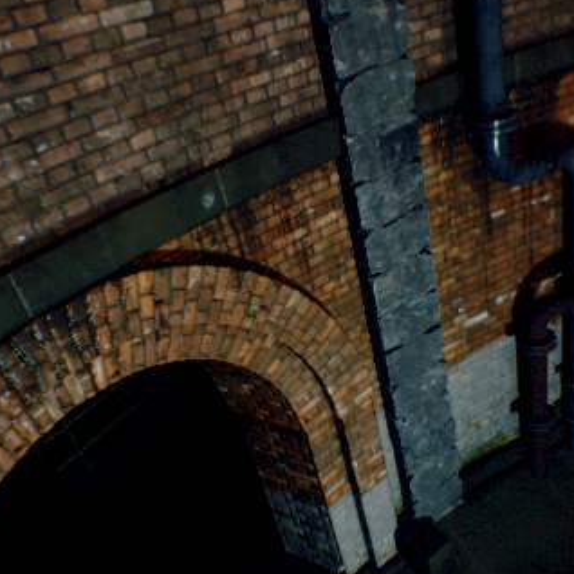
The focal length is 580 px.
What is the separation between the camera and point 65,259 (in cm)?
306

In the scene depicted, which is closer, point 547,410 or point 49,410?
point 49,410

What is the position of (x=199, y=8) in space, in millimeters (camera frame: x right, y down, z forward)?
(-511, -1632, 3465)

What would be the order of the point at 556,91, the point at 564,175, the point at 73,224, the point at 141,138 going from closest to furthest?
the point at 73,224 < the point at 141,138 < the point at 556,91 < the point at 564,175

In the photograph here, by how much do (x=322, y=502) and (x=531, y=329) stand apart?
103 inches

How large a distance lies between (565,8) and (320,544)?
5443 millimetres

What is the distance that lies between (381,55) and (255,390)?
9.24ft

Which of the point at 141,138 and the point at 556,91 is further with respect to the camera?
the point at 556,91

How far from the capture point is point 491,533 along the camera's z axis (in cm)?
612

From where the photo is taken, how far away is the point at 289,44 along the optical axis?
389cm

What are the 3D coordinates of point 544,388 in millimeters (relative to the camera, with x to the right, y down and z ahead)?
(2663, 1065, 5882)

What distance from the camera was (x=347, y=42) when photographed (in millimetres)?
3901

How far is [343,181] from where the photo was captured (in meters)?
4.38

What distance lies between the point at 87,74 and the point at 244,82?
1037mm

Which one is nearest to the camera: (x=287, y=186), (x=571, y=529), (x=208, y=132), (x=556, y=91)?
(x=208, y=132)

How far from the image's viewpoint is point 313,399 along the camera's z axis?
16.0 feet

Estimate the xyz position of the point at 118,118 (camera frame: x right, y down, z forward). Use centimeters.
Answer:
(-94, -93, 327)

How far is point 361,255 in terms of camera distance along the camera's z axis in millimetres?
4611

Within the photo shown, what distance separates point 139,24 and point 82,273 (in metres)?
1.41

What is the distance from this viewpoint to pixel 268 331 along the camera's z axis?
4210 millimetres

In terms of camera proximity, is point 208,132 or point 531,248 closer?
point 208,132

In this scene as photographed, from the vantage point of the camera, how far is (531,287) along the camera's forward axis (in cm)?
582

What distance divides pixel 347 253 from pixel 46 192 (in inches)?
94.4
